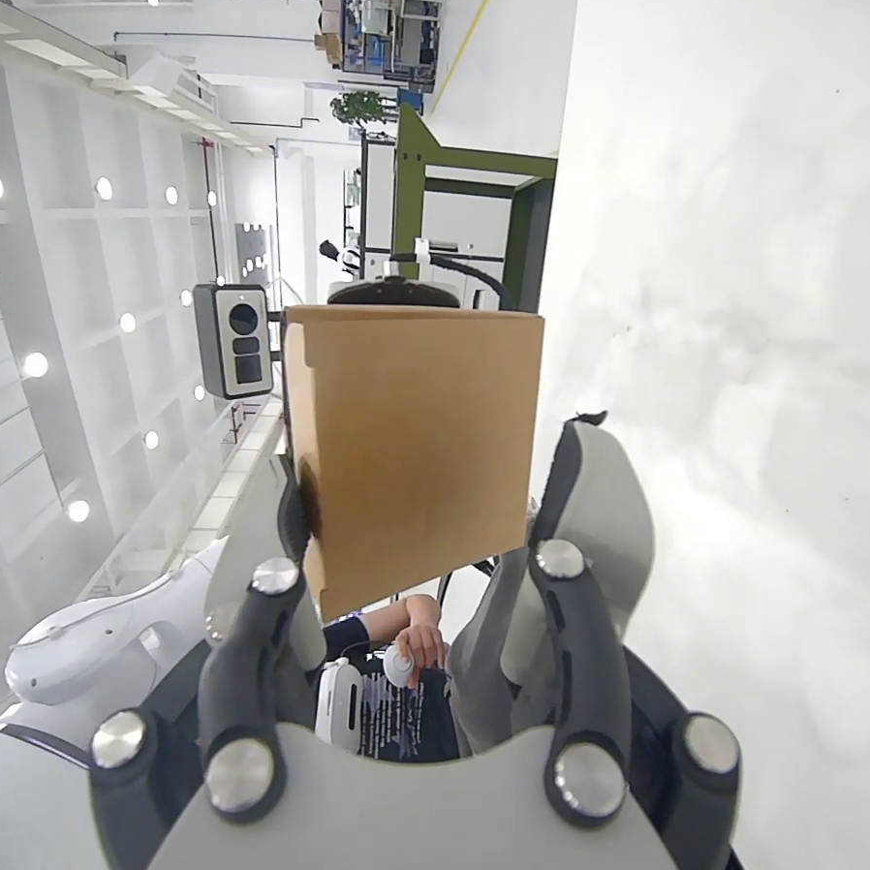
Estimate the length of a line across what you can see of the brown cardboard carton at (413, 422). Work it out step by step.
Physical size ~ 7.9 cm
Edges: (413, 308), (413, 584)
Apparent size = 584 - 308 = 276 px
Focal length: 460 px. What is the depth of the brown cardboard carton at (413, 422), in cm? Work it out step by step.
Depth = focal length * physical size / apparent size = 460 * 7.9 / 276 = 13.2 cm
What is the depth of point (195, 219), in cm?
531.4
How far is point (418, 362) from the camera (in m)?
0.121
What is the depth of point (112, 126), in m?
4.033
